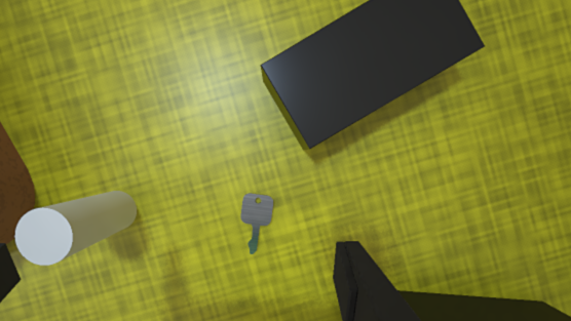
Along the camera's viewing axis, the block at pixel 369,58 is 18.5 cm out.
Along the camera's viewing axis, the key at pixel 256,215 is 22.5 cm out.
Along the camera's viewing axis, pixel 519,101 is 23.3 cm out.
